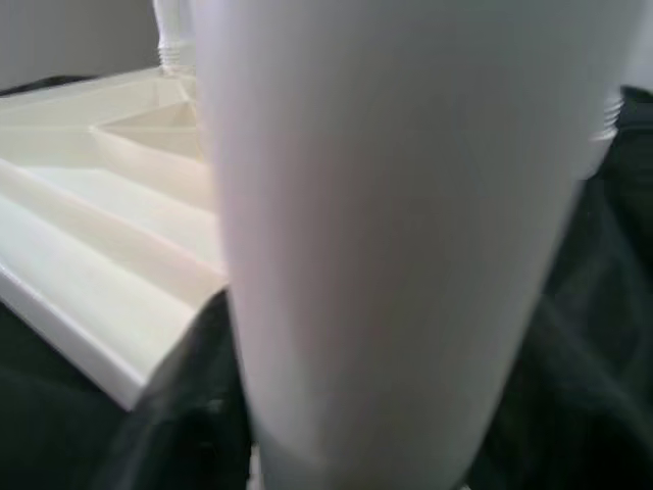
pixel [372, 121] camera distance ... 4.6 cm
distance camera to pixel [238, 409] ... 5.8 cm
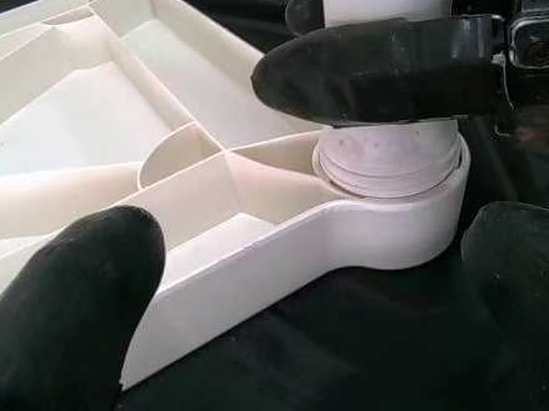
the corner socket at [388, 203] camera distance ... 12.3 cm
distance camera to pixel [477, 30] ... 9.4 cm
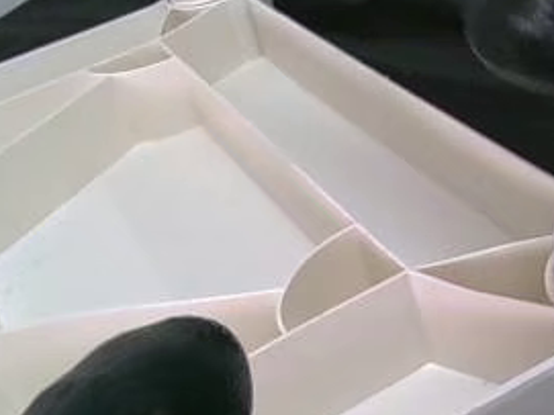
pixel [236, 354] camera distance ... 9.6 cm
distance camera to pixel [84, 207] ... 25.5 cm
